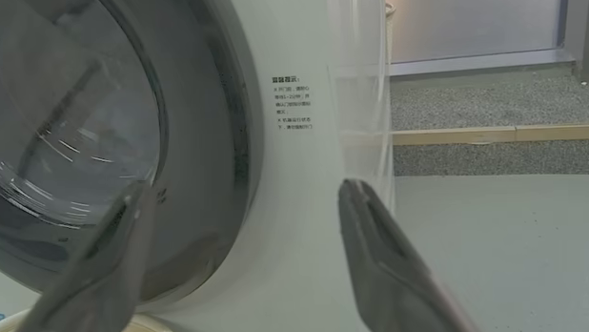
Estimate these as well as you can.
> What distance is point (577, 72) from the camera at?
120.8 cm from the camera.
> What's the z-distance of point (426, 184) from the camera?
Approximately 110.1 cm.
> Camera-to-point (241, 193) range?
40.0 cm.
> Compared with point (250, 13), is point (509, 8) farther from the camera?
Yes
